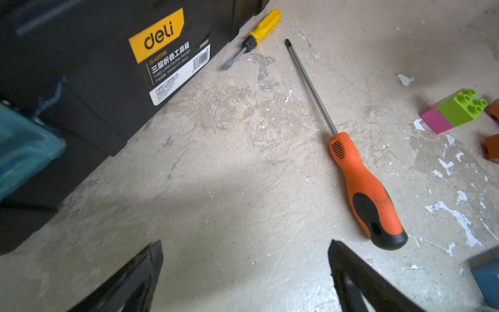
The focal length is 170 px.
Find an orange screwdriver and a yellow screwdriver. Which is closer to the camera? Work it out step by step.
Orange screwdriver: pixel (361, 183), depth ≈ 16.7 cm
Yellow screwdriver: pixel (263, 26), depth ≈ 23.0 cm
Depths: 16.7 < 23.0
Closer to the camera: orange screwdriver
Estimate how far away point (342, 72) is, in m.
0.248
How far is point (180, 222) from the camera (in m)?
0.154
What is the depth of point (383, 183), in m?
0.199
